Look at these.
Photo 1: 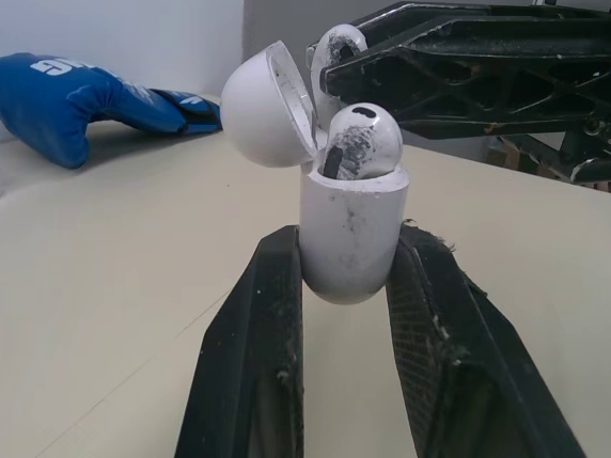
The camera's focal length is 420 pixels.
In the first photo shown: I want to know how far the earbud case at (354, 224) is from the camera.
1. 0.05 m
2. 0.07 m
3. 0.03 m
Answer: 2
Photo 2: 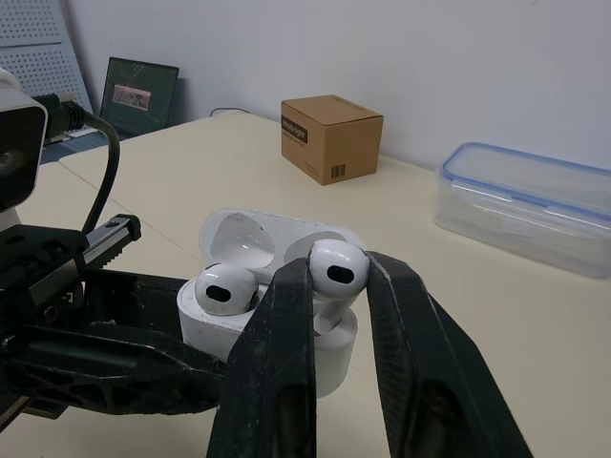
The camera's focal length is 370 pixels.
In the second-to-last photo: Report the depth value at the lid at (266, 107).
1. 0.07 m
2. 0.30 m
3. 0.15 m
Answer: 1
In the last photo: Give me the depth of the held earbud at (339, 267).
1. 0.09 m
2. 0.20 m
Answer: 1
